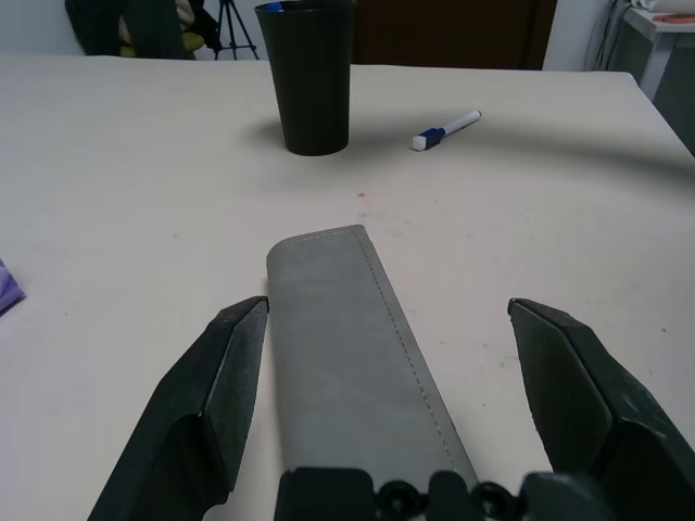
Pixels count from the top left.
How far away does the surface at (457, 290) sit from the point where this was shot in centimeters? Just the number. 23.0
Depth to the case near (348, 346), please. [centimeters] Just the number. 16.7
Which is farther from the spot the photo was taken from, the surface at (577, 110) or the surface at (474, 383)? surface at (577, 110)
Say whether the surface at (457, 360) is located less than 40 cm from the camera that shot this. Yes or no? yes
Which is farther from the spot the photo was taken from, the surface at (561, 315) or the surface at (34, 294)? surface at (34, 294)
